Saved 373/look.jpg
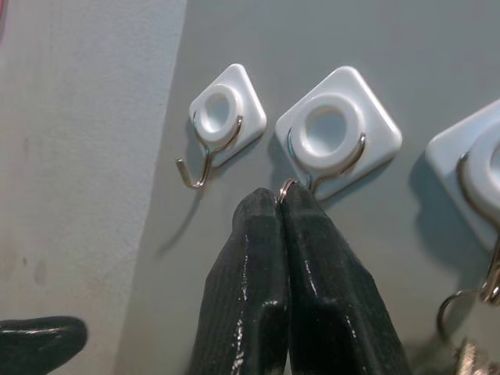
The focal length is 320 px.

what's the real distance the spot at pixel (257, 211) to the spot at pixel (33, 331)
4.4 in
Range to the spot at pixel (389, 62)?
4.6 in
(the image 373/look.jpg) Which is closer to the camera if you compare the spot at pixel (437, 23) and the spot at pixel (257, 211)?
the spot at pixel (257, 211)
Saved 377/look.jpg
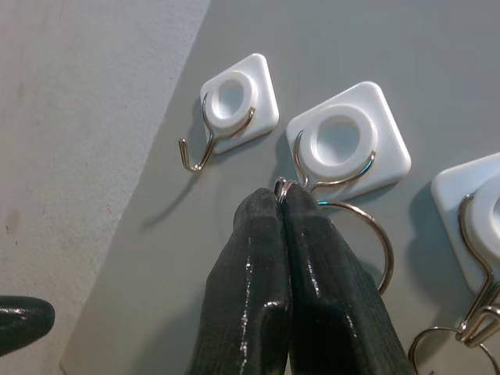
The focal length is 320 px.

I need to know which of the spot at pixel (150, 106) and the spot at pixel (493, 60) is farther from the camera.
the spot at pixel (150, 106)
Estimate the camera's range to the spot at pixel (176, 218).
7.1 in
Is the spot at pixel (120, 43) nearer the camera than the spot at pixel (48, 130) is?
yes
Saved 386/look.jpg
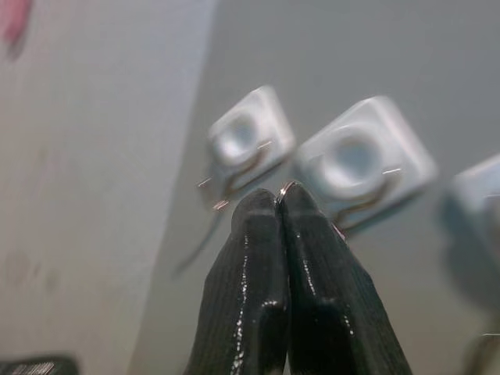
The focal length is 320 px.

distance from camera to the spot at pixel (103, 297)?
10.0 in
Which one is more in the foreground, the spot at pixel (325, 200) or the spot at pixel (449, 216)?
the spot at pixel (449, 216)
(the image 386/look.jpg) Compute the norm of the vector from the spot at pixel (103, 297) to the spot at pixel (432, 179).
9.8 in
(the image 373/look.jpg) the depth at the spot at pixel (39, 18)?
14.0 in
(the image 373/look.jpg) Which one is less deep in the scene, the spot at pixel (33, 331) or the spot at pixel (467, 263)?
the spot at pixel (467, 263)
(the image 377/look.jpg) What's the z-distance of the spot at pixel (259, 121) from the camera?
5.7 in
